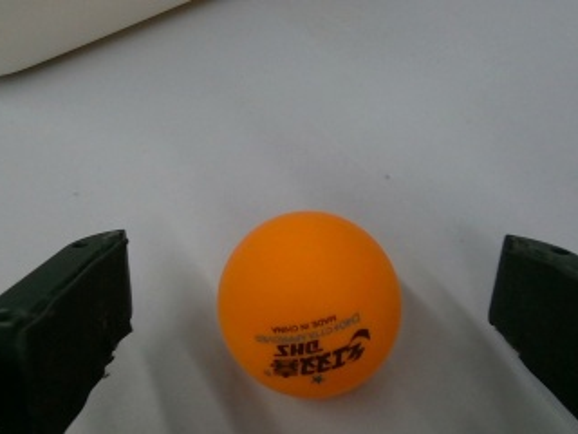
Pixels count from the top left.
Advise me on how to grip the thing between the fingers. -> Close gently around its middle
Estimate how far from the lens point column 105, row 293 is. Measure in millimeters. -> 65
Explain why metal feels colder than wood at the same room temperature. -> Metal conducts heat away from your skin faster than wood does.
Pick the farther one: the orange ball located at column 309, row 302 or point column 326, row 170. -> point column 326, row 170
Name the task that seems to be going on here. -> Picking up a table tennis ball
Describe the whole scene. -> An orange ball with dark printed markings rests on a plain whitish surface, between two dark gripper fingers at the left and right edges. Part of a smooth, cream-coloured object shows in the top left corner.
